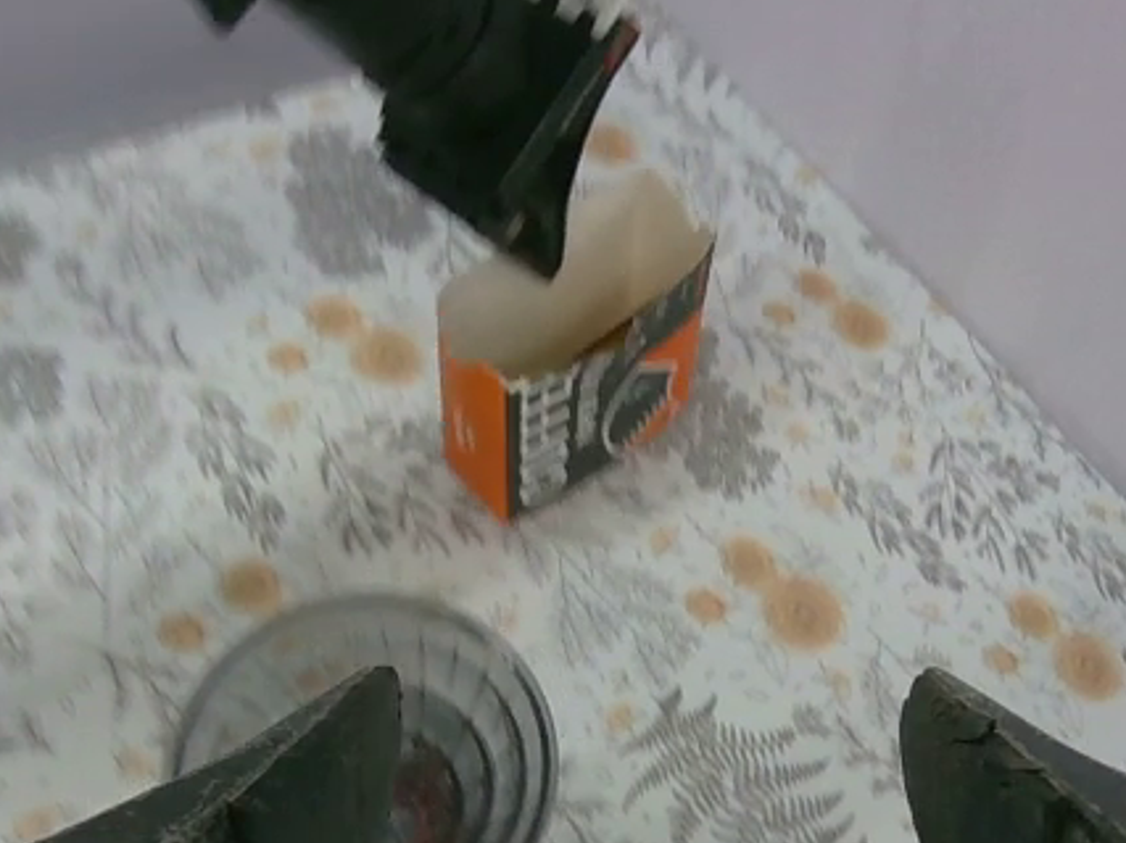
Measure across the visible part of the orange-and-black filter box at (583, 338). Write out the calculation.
Real span ≈ 15.7 cm
Opposite edges: (444, 427), (711, 257)
Span in the image = √((711 - 444)² + (427 - 257)²) = 317 px
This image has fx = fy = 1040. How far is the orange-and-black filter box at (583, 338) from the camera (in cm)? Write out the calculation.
Distance from the camera = focal length × real span / span in the image = 1040 × 15.7 / 317 = 51.5 cm
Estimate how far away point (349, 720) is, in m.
0.126
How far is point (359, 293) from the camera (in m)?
0.613
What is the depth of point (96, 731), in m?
0.473
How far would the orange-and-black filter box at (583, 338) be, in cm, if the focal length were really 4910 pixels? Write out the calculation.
Distance from the camera = focal length × real span / span in the image = 4910 × 15.7 / 317 = 243.2 cm
